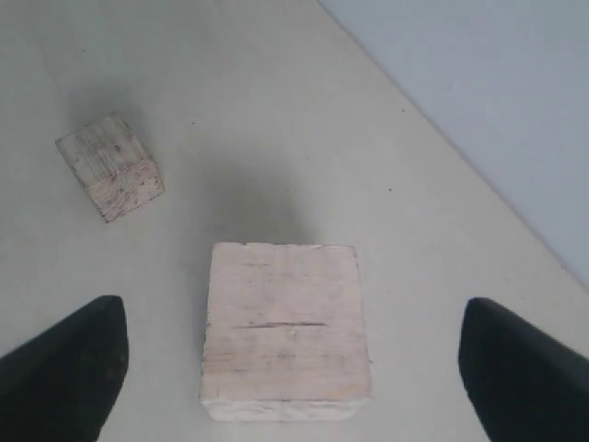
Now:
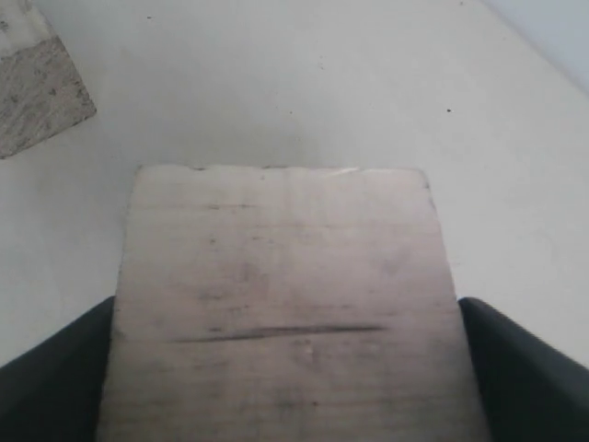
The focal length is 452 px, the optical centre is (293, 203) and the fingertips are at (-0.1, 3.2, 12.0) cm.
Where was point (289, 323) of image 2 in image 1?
[284, 321]
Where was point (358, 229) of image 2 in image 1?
[319, 277]
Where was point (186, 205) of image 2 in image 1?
[237, 264]
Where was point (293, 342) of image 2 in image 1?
[286, 329]
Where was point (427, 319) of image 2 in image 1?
[347, 321]
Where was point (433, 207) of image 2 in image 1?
[357, 266]
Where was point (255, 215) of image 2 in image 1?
[270, 269]
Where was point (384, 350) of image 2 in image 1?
[326, 334]
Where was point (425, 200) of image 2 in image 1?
[353, 262]
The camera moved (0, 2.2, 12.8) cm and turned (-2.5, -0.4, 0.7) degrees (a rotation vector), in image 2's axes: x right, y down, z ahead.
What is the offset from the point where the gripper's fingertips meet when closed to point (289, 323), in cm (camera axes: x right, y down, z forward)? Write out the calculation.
Same point in image 1: (284, 321)
Lens distortion: small
Without the rotation = (284, 321) rotated by (2.5, 0.4, -0.7) degrees = (289, 300)
Disparity in y = 300 - 323 = -23 px
Pixels from centre = 300 - 203 = 97 px
Depth = (focal length * move down - pixels from centre * move ahead) / disparity = (452 * 2.2 - 97 * 12.8) / (-23) = (994.4 - 1241.6) / (-23) = -247.2 / (-23) = 10.7 cm
Right of the camera = (x - centre x) * depth / focal length = (289 - 293) * 10.7 / 452 = -0.1 cm
Down from the camera = (y - centre y) * depth / focal length = (323 - 203) * 10.7 / 452 = 2.8 cm
Offset = (right, down, depth) - fingertips = (-0.1, 2.8, 10.7) - (-0.1, 3.2, 12.0) = (0.0, -0.4, -1.3) cm
Is that point where the fingertips would close? yes
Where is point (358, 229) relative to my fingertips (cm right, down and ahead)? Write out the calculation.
Same point in image 1: (319, 277)
Lens distortion: small
Without the rotation = (319, 277) rotated by (2.5, 0.4, -0.7) degrees = (323, 257)
Disparity in x = 323 - 358 = -35 px
Pixels from centre = 323 - 293 = 30 px
Depth = (focal length * move right - pixels from centre * move ahead) / disparity = (452 * 0 - 30 * 12.8) / (-35) = (0 - 384) / (-35) = -384 / (-35) = 11.0 cm
Right of the camera = (x - centre x) * depth / focal length = (358 - 293) * 11.0 / 452 = 1.6 cm
Down from the camera = (y - centre y) * depth / focal length = (229 - 203) * 11.0 / 452 = 0.6 cm
Offset = (right, down, depth) - fingertips = (1.6, 0.6, 11.0) - (-0.1, 3.2, 12.0) = (1.7, -2.6, -1.0) cm
Is that point where the fingertips would close? no
